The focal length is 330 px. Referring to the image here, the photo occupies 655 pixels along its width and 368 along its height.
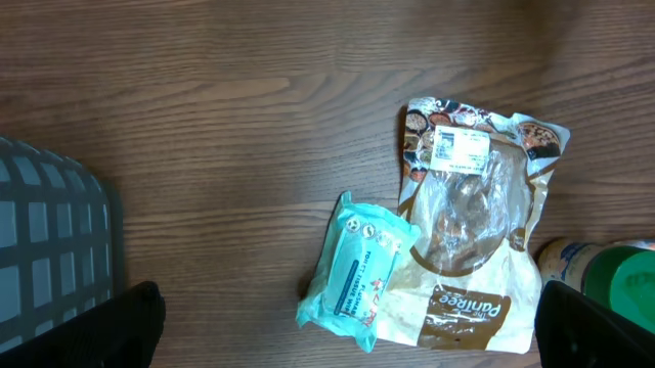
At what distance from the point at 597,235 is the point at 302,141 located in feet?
1.00

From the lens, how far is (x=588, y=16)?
337mm

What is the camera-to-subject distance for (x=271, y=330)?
31.1cm

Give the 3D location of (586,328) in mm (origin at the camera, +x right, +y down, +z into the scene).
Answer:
(57, 32, 73)

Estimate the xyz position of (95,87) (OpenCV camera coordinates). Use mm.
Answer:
(-223, -94, 315)

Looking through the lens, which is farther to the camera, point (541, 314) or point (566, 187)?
point (566, 187)

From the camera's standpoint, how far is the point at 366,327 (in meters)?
0.28

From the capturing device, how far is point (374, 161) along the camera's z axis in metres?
0.32

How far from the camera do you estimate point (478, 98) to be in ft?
1.08

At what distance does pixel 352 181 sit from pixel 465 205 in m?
0.10

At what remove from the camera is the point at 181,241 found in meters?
0.31

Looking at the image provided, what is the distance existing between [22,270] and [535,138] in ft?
1.27

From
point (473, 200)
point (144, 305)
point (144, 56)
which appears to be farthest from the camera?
point (144, 56)

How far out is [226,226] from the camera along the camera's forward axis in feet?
1.03

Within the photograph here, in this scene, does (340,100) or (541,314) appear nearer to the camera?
(541,314)

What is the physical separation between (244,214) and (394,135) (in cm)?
16.3

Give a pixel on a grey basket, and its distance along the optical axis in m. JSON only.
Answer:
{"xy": [51, 245], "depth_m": 0.200}

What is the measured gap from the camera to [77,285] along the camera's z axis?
0.735ft
